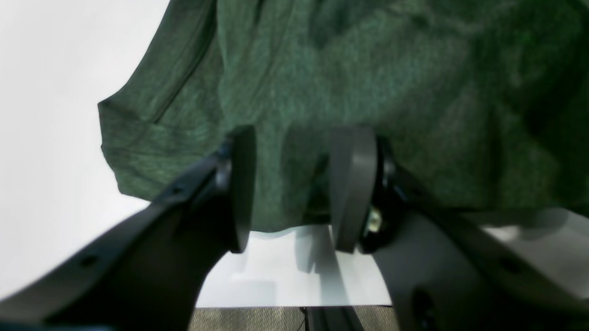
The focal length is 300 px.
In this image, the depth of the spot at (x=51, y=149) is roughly 173 mm.
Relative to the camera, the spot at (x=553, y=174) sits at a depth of 136 mm.
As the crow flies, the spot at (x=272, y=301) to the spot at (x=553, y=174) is 153 mm.
